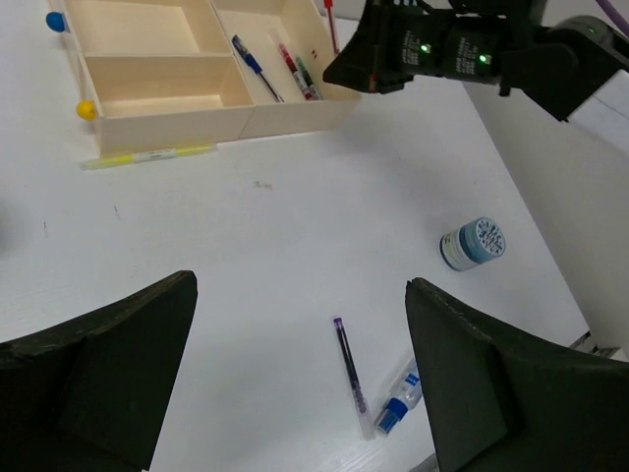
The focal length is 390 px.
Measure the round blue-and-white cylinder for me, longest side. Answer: I'd put the round blue-and-white cylinder at 9 cm.
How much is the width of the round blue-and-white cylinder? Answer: Close to 6 cm.
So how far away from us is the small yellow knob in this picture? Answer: Looks like 38 cm.
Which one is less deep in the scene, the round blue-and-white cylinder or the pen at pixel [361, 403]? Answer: It looks like the pen is nearer.
